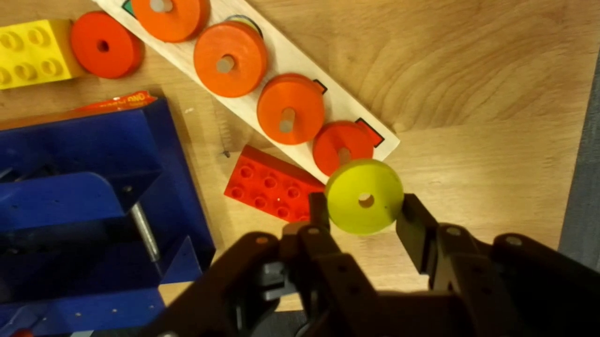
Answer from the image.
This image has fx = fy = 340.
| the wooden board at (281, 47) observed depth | 7.6 in. |
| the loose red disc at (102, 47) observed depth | 7.9 in. |
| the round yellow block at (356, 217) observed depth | 6.2 in. |
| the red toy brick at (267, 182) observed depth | 8.7 in. |
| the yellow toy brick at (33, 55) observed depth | 7.6 in. |
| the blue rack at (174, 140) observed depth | 8.7 in. |
